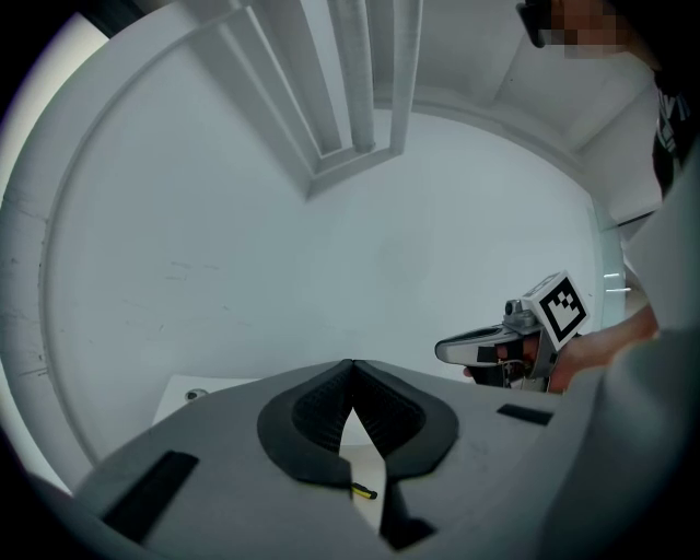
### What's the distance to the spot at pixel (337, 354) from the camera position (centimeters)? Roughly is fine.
roughly 82 cm

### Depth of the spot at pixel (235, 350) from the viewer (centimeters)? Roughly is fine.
roughly 57 cm

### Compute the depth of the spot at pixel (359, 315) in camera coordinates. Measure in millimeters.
roughly 821 mm

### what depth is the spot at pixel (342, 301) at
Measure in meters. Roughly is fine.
roughly 0.84 m

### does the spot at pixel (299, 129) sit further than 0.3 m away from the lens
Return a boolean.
true

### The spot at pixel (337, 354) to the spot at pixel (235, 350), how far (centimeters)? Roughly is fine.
roughly 48 cm

